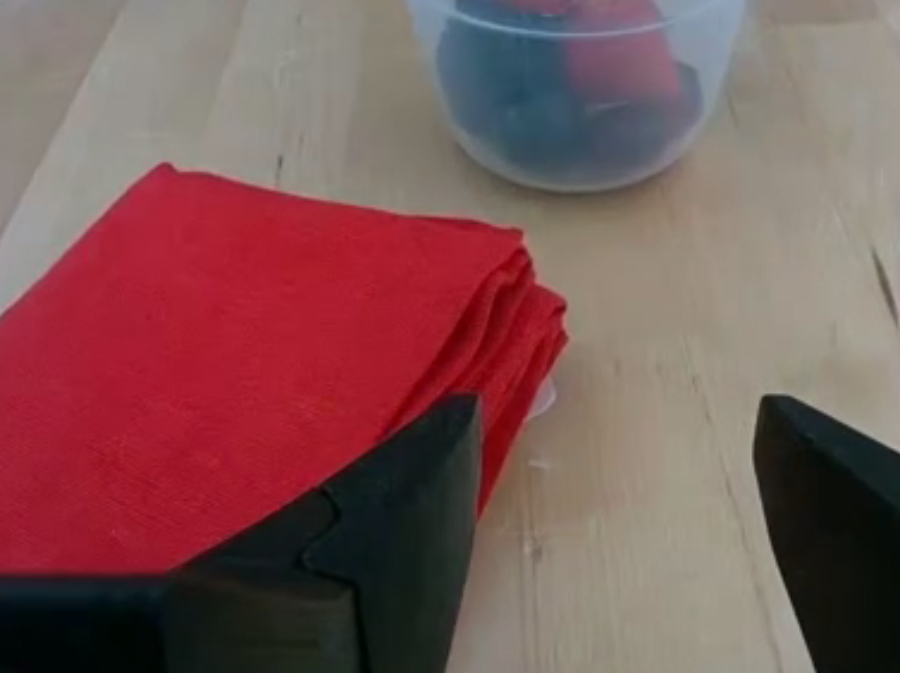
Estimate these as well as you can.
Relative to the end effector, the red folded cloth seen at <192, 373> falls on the left.
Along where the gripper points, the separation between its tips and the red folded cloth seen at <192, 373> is 0.037 metres.
